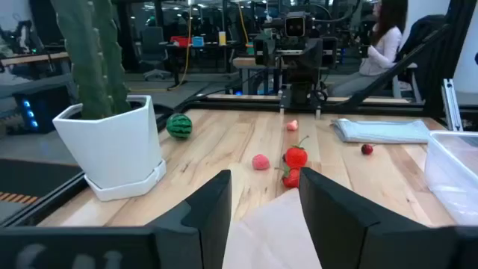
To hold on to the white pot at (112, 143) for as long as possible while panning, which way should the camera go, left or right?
left

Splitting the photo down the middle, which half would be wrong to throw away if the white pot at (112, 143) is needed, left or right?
left

